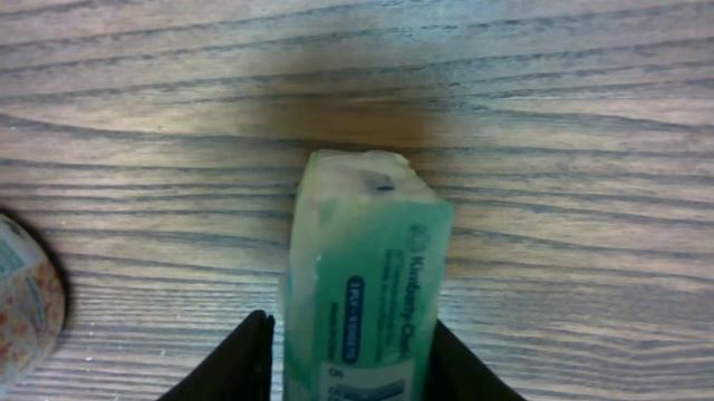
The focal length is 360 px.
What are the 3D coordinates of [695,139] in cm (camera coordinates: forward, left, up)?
(9.5, -9.1, 1.6)

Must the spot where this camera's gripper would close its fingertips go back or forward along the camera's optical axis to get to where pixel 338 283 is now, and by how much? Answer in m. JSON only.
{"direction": "back", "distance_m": 0.032}

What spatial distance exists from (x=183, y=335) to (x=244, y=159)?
6.5 cm

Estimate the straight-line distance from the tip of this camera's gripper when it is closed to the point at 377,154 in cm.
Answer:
4.8

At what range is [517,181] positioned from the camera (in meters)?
0.10

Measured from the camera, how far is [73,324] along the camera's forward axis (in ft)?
0.40

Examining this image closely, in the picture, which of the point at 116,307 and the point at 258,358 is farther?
the point at 116,307

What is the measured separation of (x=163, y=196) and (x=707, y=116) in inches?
5.97

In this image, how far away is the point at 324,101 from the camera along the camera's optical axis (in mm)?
99

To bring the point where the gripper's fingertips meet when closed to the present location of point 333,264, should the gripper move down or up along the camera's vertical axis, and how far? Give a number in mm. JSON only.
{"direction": "up", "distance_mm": 24}

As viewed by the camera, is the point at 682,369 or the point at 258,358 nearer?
the point at 258,358

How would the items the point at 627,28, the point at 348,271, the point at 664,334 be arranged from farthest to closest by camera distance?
the point at 664,334 → the point at 627,28 → the point at 348,271

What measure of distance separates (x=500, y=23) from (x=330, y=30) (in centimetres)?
4.3

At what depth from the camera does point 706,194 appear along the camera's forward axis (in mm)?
99

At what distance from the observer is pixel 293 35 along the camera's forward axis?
94 millimetres

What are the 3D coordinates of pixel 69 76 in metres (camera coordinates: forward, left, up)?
(0.101, 0.080, 0.035)

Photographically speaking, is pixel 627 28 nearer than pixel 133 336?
Yes

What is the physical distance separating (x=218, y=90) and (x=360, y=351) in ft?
0.25

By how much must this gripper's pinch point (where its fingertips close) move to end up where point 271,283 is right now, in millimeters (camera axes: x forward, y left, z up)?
(19, 26, 8)

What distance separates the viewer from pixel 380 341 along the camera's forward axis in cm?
6.4

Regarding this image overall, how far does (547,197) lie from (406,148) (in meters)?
0.04

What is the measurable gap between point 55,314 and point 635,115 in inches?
7.05

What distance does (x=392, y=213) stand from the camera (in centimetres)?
6.1

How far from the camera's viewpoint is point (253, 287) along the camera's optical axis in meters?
0.12

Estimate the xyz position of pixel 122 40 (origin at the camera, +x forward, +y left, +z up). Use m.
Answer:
(0.097, 0.063, 0.043)

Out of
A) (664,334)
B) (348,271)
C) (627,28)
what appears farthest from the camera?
(664,334)

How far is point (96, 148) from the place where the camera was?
0.347 ft
